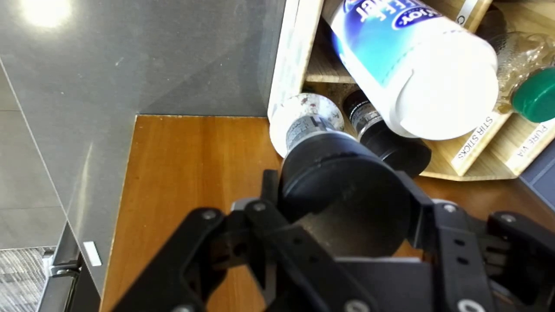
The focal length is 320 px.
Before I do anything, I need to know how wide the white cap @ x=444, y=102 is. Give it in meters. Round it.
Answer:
About 0.06m.
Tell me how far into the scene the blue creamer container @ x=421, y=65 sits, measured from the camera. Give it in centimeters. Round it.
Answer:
About 20cm.
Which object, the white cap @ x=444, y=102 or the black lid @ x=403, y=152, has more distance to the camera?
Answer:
The black lid.
